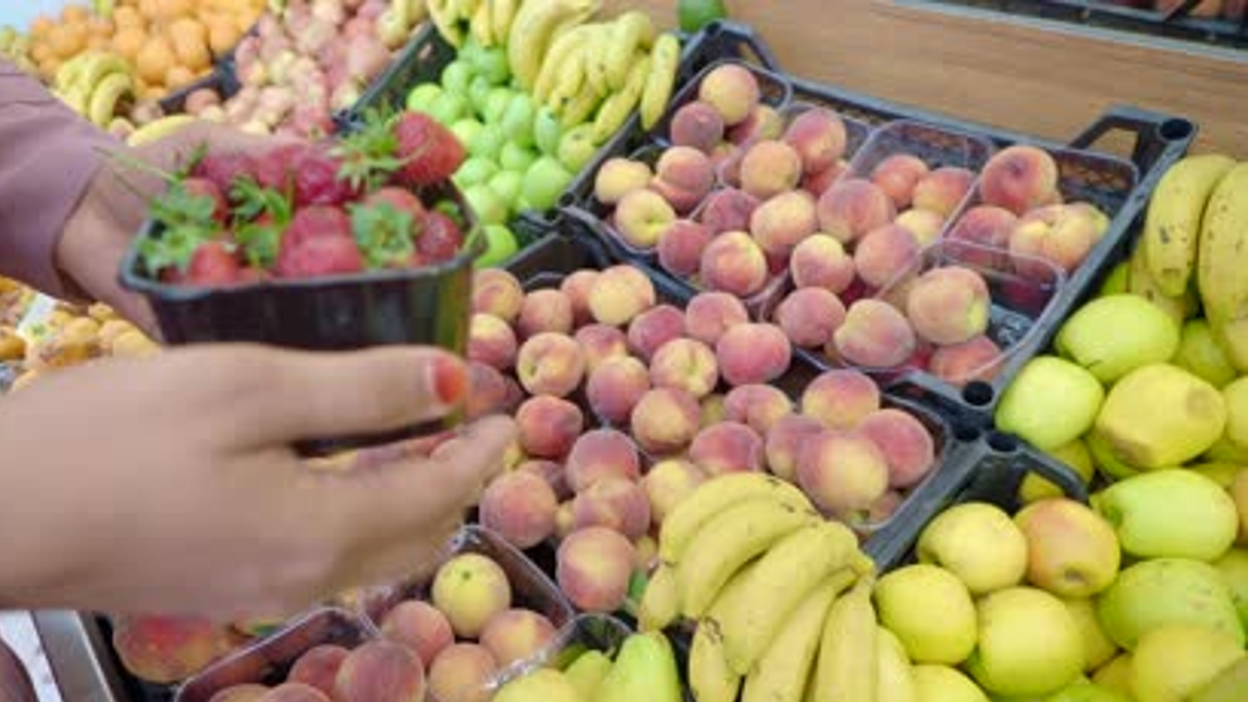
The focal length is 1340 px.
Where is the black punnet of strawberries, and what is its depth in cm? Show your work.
Position in the image: (309, 209)
Edges: (138, 242), (459, 166)
Apparent size = √((459 - 138)² + (242 - 166)²) = 330 px
Physical size ≈ 13.9 cm
Distance = focal length × physical size / apparent size = 1340 × 13.9 / 330 = 56.4 cm
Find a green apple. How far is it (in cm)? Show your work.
Position in the image: (1118, 337)
Edges: (1057, 343), (1176, 331)
Apparent size = √((1176 - 1057)² + (343 - 331)²) = 120 px
Physical size ≈ 7.7 cm
Distance = focal length × physical size / apparent size = 1340 × 7.7 / 120 = 86.0 cm
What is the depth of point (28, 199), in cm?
71.2
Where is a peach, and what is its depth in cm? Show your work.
Position in the image: (166, 645)
Edges: (114, 648), (227, 645)
Apparent size = √((227 - 114)² + (648 - 645)²) = 113 px
Physical size ≈ 6.8 cm
Distance = focal length × physical size / apparent size = 1340 × 6.8 / 113 = 80.6 cm
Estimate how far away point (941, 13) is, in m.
1.08
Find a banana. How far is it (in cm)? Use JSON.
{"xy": [785, 679], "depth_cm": 70.0}
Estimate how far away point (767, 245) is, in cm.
104.1
